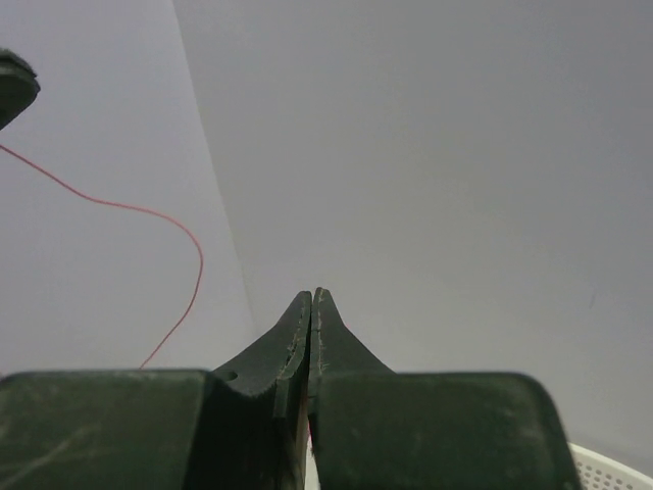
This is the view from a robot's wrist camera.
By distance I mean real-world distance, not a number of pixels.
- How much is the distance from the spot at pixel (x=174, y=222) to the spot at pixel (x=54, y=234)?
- About 19.6 cm.
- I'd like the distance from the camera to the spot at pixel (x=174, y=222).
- About 73.1 cm.
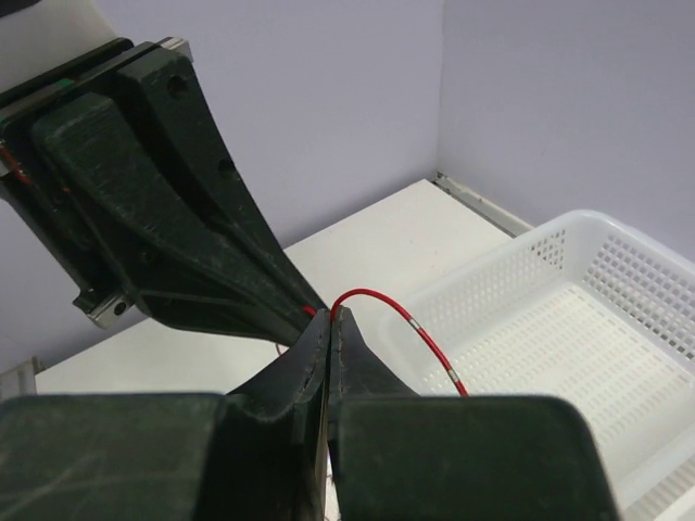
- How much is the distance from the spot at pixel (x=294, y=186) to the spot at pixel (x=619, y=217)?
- About 46.1 cm.
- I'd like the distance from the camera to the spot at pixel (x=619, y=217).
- About 55.6 cm.
